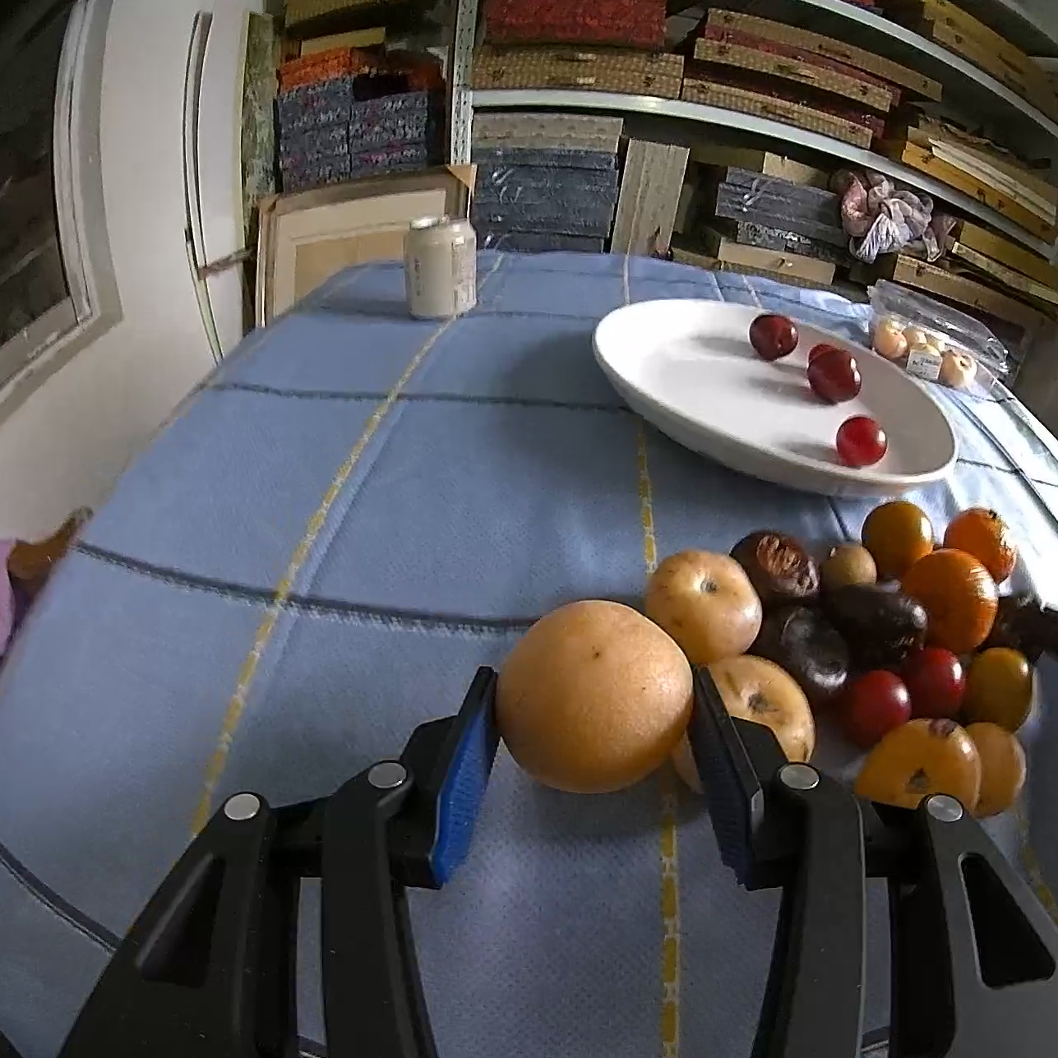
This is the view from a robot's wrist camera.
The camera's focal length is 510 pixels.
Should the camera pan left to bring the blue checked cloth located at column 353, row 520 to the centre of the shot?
Yes
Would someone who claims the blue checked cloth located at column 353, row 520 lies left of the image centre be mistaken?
No
